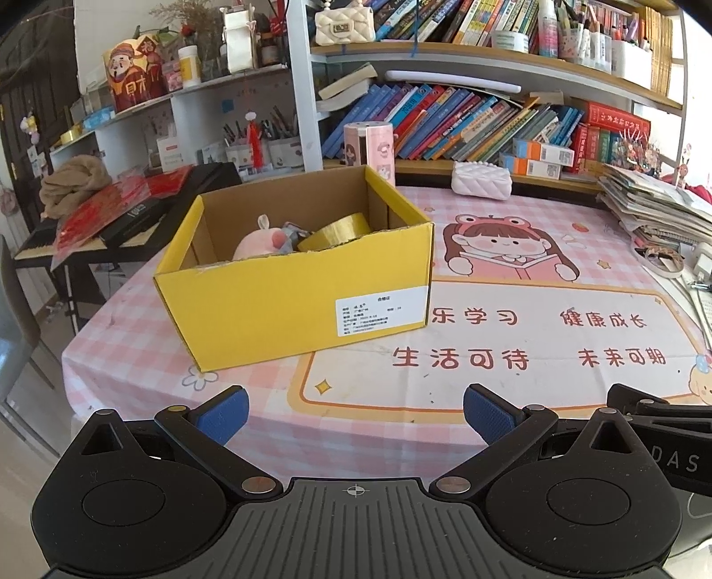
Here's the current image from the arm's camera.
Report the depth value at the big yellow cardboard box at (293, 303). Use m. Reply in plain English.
Roughly 0.273 meters from the viewpoint.
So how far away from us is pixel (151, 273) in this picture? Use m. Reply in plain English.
Pixel (151, 273) sits about 0.466 meters away.
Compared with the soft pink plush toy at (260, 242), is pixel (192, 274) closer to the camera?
yep
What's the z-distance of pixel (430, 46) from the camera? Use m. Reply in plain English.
Its depth is about 0.496 meters.
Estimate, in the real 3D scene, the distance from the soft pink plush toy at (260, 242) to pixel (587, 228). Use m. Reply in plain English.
Estimated: 0.573 meters.
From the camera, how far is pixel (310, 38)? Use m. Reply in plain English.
About 0.536 meters.
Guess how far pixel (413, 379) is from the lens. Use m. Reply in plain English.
Depth: 0.282 meters.
